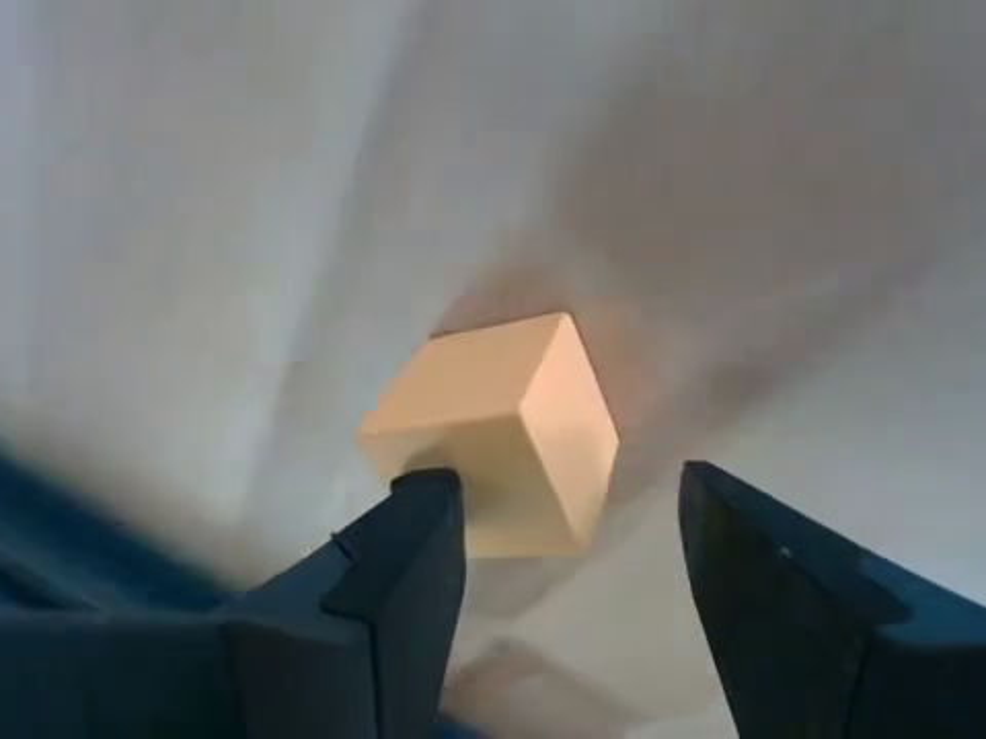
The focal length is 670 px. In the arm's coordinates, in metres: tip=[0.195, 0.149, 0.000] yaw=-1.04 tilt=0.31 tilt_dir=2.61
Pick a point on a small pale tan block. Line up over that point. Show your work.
Small pale tan block: at (500, 428)
Going straight down, the gripper lands at: (576, 493)
Offset right in the image ~ -0.009 m
Offset up in the image ~ 0.019 m
Image right, in the arm's axes = (cos(yaw), sin(yaw)) = (cos(-1.04), sin(-1.04)) = (0.506, -0.862)
Image up, in the arm's axes = (-sin(yaw), cos(yaw)) = (0.862, 0.506)
Move = offset right * image right + offset up * image up = -0.009 * (0.506, -0.862) + 0.019 * (0.862, 0.506) = (0.012, 0.017) m
Goal = tip + move = (0.195, 0.149) + (0.012, 0.017) = (0.207, 0.166) m
Distance to move = sqrt(0.012**2 + 0.017**2) = 0.021 m
Lined up before moving (within 0.02 m)? 0.021 >= 0.02, so no
